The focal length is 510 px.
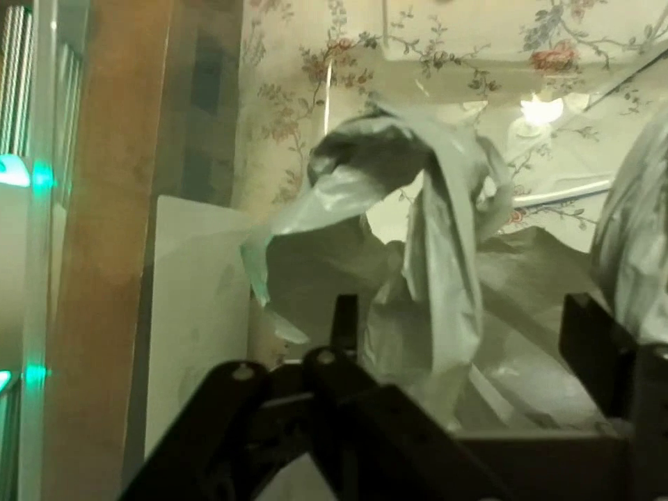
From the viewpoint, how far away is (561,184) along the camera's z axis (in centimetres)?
39.8

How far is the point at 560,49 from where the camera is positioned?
397 millimetres

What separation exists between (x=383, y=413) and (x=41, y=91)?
403 mm

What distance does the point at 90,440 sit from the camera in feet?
1.188

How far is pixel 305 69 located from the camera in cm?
45.1

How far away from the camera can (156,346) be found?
0.261 meters

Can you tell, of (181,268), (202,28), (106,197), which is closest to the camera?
(181,268)

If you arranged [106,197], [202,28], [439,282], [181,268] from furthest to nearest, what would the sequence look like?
[202,28] → [106,197] → [181,268] → [439,282]

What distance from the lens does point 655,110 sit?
380mm

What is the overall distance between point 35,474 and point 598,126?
49.1 centimetres

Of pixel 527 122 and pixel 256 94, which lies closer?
pixel 527 122

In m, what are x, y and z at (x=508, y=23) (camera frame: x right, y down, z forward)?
(0.142, -0.185, 0.408)

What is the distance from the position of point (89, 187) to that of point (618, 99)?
401 millimetres

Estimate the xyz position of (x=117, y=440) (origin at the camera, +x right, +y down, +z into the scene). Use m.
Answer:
(-0.146, 0.129, 0.358)

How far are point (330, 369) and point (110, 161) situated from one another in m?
0.309

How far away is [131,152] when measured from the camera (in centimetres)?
36.4

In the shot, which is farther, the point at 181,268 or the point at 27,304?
the point at 27,304

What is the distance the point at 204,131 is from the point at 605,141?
1.066 ft

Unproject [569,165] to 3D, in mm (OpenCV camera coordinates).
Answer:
(189, -68, 396)

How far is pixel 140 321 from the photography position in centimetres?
35.5

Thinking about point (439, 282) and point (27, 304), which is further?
point (27, 304)

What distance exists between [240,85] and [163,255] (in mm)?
257

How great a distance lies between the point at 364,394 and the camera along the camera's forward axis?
99 millimetres
